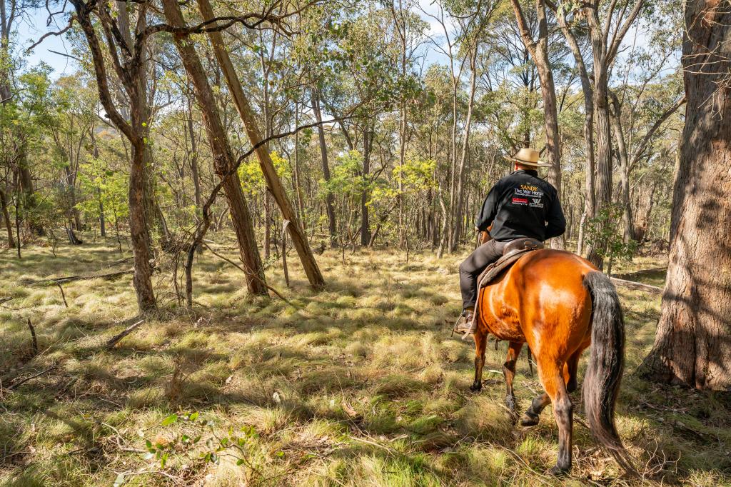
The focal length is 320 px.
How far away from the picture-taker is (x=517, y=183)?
335 cm

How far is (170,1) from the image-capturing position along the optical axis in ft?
18.6

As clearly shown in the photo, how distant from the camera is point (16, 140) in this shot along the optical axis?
35.4ft

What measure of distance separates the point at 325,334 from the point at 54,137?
1588 centimetres

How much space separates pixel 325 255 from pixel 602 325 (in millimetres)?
12092

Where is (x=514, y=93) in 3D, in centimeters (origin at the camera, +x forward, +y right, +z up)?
(1780, 820, 824)

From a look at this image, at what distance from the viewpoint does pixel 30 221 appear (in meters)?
13.5

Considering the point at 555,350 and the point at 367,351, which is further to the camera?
the point at 367,351

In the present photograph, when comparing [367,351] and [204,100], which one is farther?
[204,100]

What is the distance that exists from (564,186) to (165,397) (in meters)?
39.6

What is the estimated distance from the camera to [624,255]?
7.62 metres

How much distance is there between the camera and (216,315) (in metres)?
6.22

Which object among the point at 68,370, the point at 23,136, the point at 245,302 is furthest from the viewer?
the point at 23,136

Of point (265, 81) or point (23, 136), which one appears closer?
point (265, 81)

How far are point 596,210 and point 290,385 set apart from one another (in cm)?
846

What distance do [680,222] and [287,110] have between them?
9.99m

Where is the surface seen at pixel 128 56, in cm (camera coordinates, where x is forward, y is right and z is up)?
(486, -357, 282)

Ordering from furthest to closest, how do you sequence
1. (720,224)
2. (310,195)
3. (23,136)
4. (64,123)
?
(310,195) → (64,123) → (23,136) → (720,224)

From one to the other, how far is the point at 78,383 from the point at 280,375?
2.28 meters

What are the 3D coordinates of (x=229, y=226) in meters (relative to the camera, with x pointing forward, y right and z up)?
(32.31, -13.60, 1.75)

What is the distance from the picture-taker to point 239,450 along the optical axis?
7.59 feet

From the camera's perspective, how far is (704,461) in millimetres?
2480

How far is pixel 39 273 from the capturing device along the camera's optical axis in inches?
358
